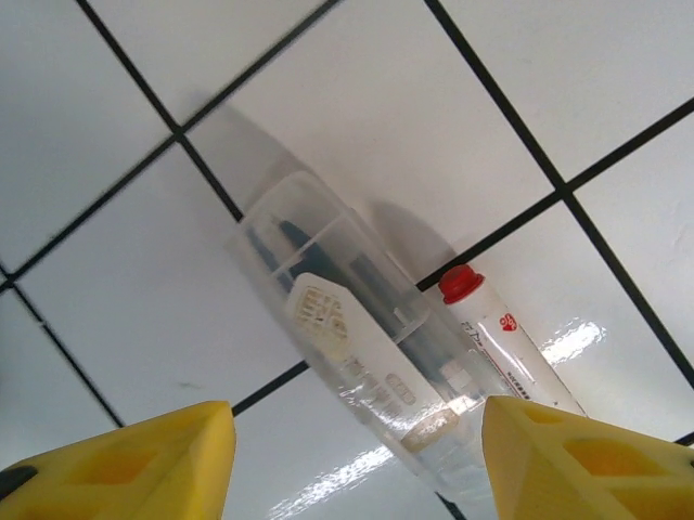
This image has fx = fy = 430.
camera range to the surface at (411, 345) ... 0.14 m
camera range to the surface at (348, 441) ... 0.17 m
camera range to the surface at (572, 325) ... 0.15 m
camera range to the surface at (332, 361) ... 0.15 m
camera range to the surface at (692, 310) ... 0.15 m
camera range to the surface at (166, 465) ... 0.06 m
